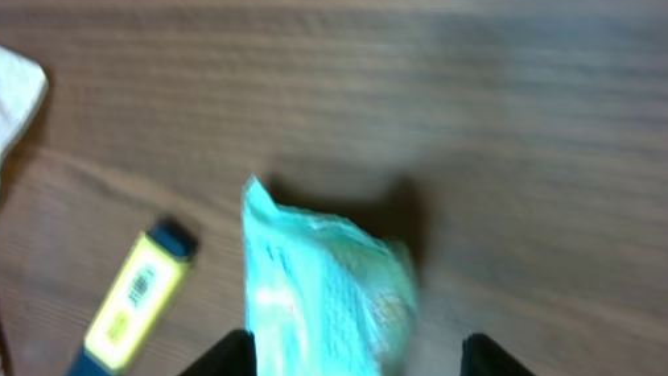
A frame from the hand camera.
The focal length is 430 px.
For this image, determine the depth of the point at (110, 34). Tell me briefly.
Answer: It's about 20.5 cm away.
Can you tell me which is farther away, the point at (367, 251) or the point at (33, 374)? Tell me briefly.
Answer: The point at (33, 374) is the farther one.
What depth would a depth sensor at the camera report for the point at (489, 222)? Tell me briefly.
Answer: It's roughly 16.8 cm from the lens.
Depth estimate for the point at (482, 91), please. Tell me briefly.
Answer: About 16.0 cm from the camera.
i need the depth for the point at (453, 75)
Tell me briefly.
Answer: Depth: 16.2 cm.
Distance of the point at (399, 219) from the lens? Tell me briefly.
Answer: Approximately 17.9 cm.
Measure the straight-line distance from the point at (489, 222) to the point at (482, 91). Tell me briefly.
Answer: About 5.1 cm apart.
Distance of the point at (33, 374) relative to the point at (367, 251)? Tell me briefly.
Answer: It's about 24.1 cm.
